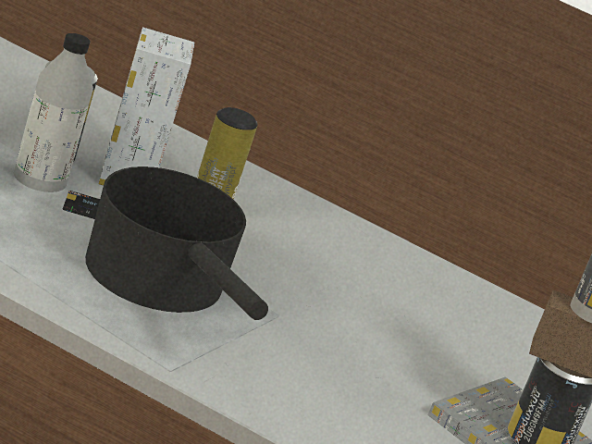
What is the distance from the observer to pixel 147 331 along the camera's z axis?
2.11m

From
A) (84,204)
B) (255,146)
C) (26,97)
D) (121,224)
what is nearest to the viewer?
(121,224)

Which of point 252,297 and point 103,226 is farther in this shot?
point 103,226

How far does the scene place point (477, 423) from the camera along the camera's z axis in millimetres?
2117

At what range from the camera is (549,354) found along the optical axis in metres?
2.05

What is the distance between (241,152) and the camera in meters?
2.36

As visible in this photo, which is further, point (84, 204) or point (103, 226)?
point (84, 204)

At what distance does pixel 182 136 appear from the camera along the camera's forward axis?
2582 millimetres

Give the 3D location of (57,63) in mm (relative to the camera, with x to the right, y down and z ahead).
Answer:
(-284, -189, 2266)

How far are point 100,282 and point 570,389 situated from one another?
54.4cm

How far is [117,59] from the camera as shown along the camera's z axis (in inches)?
197.81

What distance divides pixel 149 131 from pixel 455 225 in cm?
247.5

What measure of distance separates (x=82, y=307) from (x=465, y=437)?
1.471 feet

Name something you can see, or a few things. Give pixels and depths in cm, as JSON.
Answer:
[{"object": "box", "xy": [148, 102], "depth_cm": 233.3}, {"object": "bottle", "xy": [55, 118], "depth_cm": 227.5}]

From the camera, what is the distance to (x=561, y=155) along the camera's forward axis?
17.613 ft

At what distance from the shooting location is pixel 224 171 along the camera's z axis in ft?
7.76

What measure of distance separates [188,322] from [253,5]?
361.2 cm

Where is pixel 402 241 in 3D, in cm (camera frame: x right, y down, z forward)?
(14.1, 2.6, 250.2)
